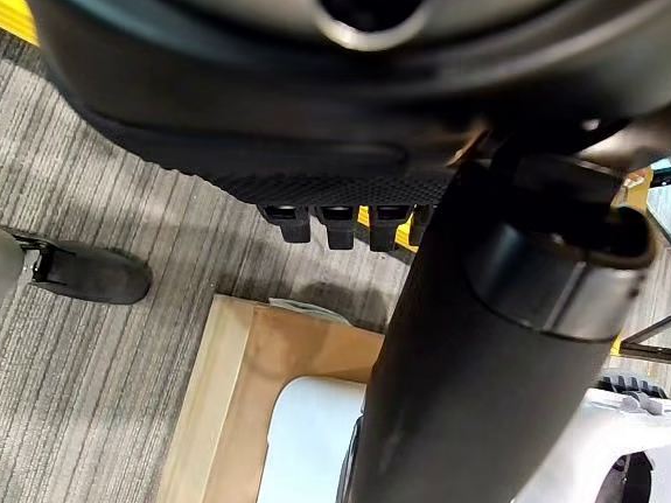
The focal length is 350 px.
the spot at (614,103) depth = 4.7 cm
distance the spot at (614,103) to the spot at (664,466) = 51.8 cm
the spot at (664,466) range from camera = 34.8 cm
